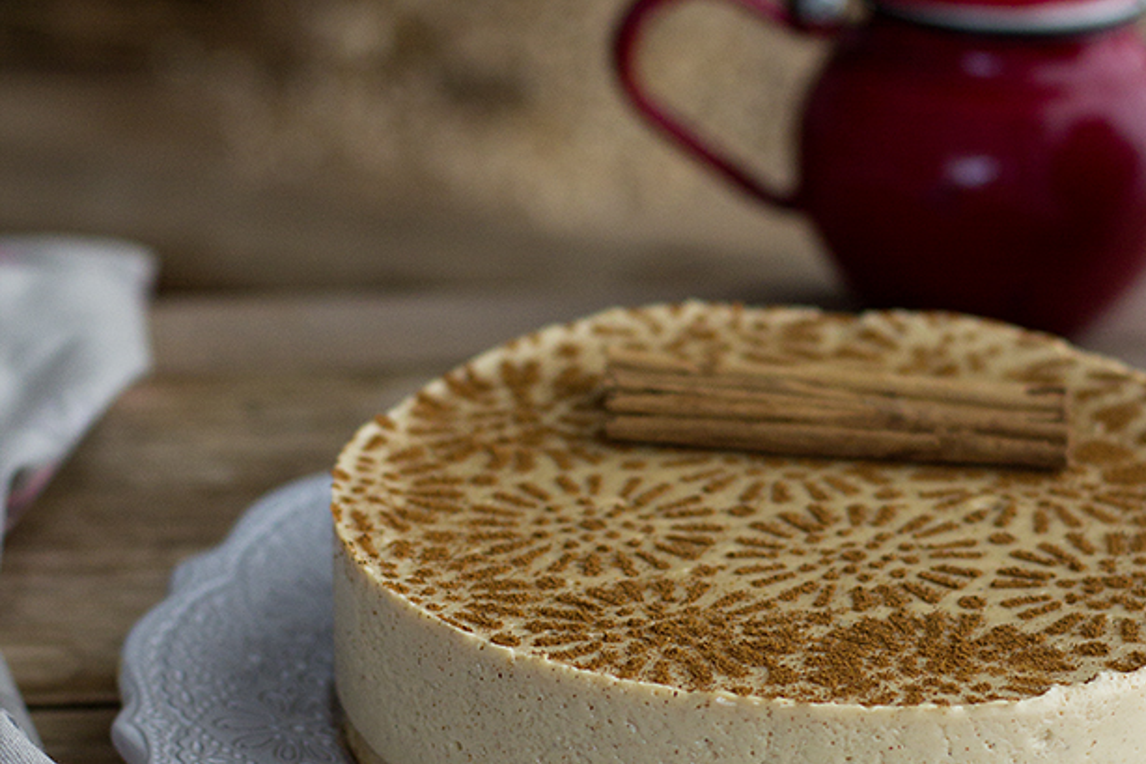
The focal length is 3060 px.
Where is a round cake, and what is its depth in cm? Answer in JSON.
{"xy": [810, 634], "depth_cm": 60.2}
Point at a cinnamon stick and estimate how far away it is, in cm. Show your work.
Position in the image: (837, 413)
Opposite edges: (603, 396), (1066, 426)
Span in the image = sqrt((1066 - 603)^2 + (426 - 396)^2) = 464 px
Real span: about 10.2 cm
Depth = focal length * real span / span in the image = 3060 * 10.2 / 464 = 67.3 cm
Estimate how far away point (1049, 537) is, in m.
0.641
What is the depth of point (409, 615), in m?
0.607
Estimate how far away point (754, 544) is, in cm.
63.5
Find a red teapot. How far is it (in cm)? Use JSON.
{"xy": [967, 111], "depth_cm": 84.8}
